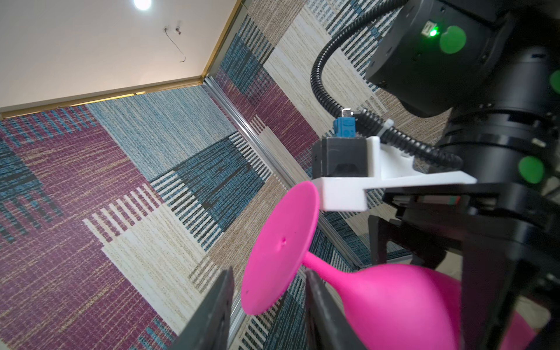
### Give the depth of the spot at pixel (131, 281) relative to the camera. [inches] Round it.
15

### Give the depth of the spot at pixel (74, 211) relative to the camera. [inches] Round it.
14

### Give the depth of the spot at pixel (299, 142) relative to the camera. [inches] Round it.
29

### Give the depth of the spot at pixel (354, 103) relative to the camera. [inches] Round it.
23

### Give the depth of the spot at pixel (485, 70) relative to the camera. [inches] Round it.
5

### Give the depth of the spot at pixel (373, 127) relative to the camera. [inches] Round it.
5

